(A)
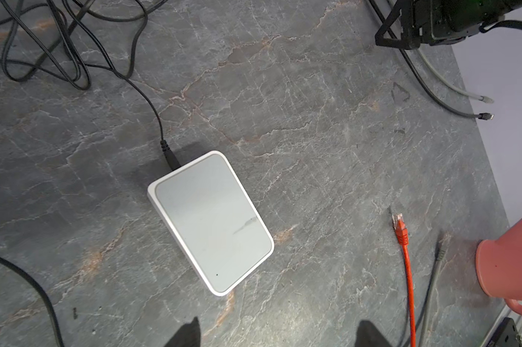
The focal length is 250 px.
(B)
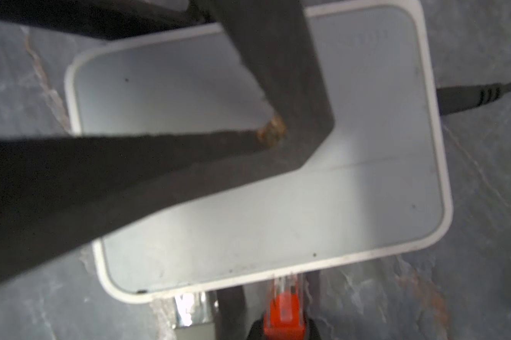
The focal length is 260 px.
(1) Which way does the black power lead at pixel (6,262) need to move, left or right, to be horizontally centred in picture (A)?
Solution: right
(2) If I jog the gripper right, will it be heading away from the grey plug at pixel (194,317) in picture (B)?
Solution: yep
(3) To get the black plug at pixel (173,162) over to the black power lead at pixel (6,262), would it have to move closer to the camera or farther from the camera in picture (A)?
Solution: closer
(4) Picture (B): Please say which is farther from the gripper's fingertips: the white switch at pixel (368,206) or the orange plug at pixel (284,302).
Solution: the white switch
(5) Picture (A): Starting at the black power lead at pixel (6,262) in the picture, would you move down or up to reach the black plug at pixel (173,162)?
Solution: up
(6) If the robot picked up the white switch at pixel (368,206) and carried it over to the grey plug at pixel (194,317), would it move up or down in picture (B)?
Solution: down
